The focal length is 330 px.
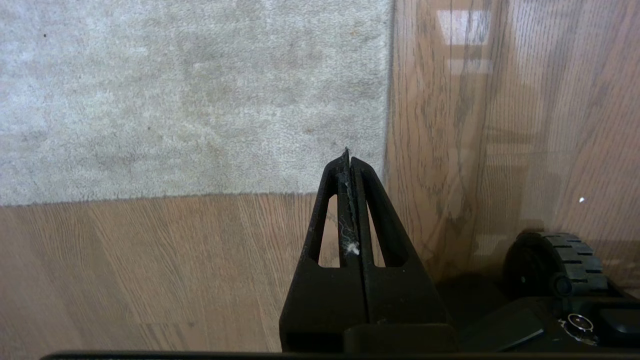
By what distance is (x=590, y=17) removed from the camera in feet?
1.292

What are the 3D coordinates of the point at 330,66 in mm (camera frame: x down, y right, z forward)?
(-149, 13, 413)

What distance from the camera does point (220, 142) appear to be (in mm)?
465

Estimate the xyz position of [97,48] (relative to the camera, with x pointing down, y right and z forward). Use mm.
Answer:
(-175, -288, 415)

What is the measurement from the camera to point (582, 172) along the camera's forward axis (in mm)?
482

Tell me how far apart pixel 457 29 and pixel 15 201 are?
728 mm

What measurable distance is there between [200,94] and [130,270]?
370 mm

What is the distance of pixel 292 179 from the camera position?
0.473m

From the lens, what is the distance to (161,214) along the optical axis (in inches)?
20.88

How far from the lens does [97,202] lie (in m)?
0.528

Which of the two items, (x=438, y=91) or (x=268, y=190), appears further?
(x=268, y=190)

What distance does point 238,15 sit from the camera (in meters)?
0.395

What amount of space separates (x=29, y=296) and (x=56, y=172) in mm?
313

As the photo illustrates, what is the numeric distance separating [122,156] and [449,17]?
19.43 inches

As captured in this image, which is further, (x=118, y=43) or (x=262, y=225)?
(x=262, y=225)

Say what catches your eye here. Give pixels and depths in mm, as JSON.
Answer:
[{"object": "base wheel", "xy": [554, 265], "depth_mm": 436}]

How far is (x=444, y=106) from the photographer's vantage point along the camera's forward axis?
0.446 meters

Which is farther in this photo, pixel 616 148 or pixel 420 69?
pixel 616 148
